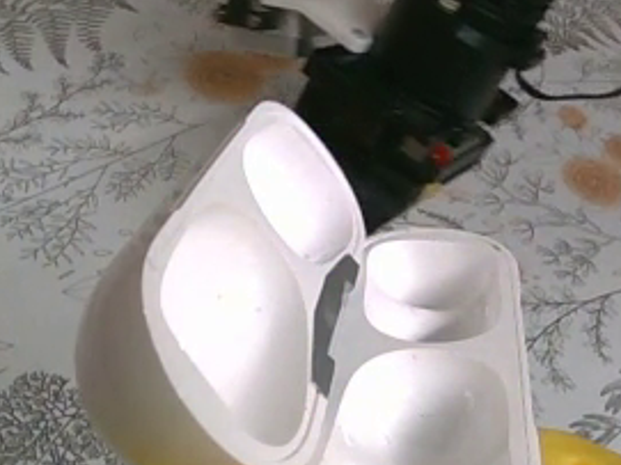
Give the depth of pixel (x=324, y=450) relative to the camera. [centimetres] 7.7 cm, roughly.
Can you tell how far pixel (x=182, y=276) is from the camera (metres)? The camera is 0.073 m from pixel (x=182, y=276).
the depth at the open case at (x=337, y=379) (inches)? The camera is 3.4 in from the open case at (x=337, y=379).
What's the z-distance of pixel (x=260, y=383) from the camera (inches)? Estimated at 3.0 in.
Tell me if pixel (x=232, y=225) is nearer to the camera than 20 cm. yes
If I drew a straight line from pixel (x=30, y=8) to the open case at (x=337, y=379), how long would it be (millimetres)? About 481 mm, straight-line.
